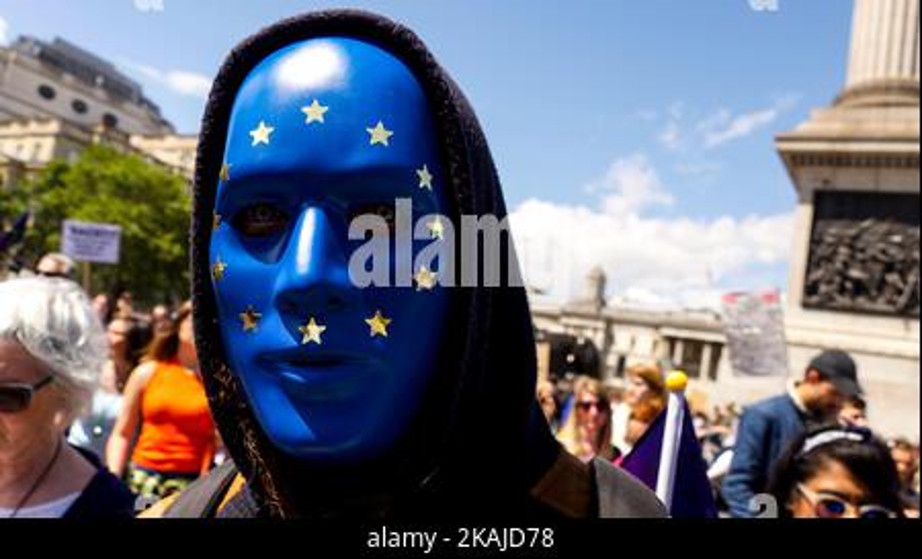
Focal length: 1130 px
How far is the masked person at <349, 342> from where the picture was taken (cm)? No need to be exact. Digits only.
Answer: 63
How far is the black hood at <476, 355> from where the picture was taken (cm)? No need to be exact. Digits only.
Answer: 66
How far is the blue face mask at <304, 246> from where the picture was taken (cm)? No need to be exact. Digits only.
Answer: 64
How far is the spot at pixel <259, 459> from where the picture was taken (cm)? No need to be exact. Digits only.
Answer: 68
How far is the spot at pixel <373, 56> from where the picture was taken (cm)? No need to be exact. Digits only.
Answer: 67
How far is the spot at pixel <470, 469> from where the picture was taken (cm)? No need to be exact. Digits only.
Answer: 67
